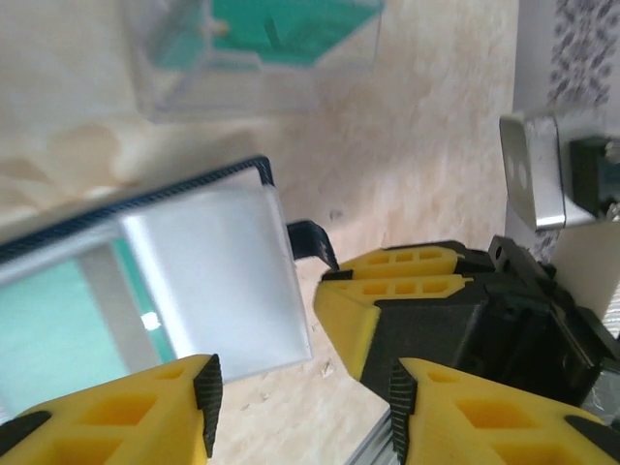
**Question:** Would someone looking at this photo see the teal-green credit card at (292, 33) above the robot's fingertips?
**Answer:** Yes.

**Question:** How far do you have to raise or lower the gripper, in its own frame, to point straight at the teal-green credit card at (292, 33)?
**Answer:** Shift 7.9cm up.

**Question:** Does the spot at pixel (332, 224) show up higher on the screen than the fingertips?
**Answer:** Yes.

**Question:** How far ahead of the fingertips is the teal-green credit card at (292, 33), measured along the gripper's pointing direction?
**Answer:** 11.6cm or so.

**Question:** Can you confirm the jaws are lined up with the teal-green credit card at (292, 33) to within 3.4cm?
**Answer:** No.

